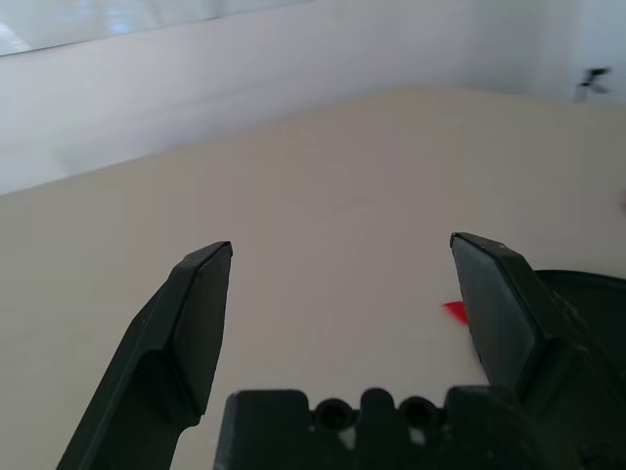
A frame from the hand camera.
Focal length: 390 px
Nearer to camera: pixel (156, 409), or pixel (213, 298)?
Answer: pixel (156, 409)
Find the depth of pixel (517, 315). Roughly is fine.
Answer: 8 centimeters
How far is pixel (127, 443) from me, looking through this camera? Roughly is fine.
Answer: 7 centimeters
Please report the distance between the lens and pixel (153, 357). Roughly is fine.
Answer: 8 centimeters
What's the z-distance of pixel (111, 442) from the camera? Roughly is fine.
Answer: 6 centimeters
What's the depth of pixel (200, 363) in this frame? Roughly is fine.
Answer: 9 centimeters
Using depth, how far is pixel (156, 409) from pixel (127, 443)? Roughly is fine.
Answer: 1 centimeter
